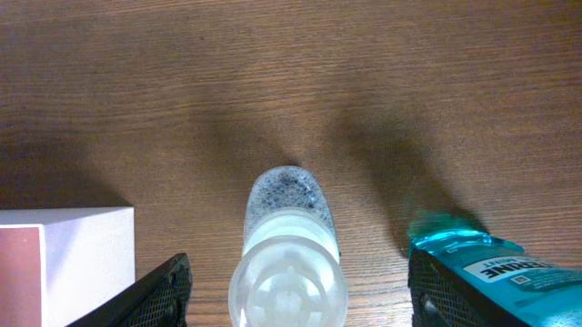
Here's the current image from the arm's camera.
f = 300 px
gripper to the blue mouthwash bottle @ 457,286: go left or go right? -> Right!
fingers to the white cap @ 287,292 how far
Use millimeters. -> About 13 millimeters.
